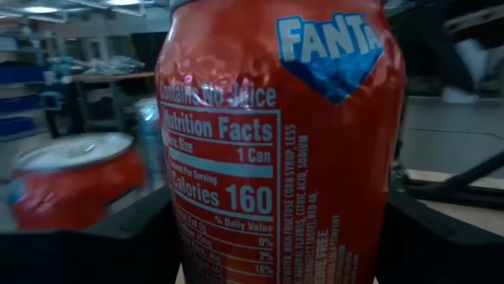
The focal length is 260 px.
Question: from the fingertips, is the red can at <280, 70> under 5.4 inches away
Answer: Yes.

